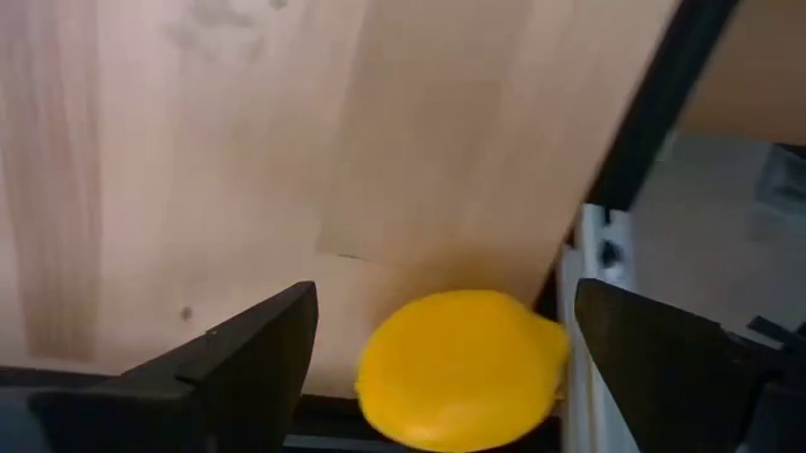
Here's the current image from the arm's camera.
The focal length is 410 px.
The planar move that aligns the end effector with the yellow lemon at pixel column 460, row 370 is 7 mm right and 30 mm down.
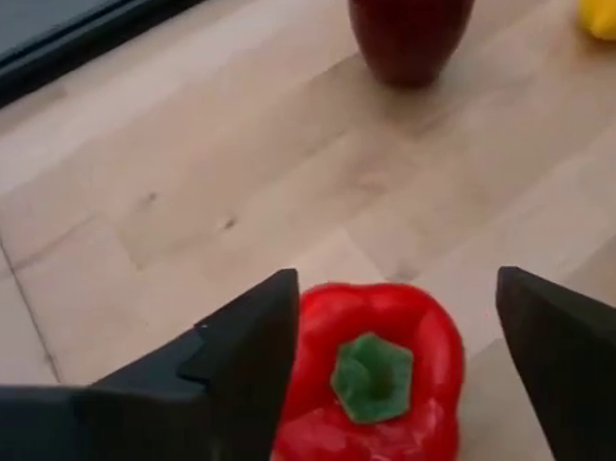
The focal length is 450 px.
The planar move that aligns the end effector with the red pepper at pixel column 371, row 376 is 4 mm left and 43 mm down.
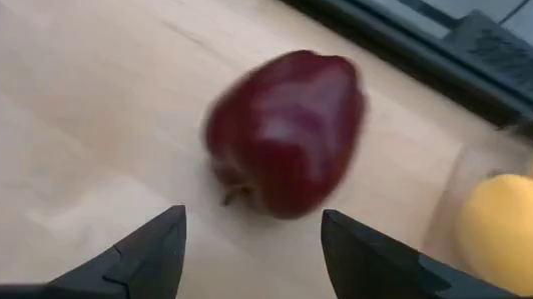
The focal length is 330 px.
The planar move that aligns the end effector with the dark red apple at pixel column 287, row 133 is 12 mm right and 21 mm up.
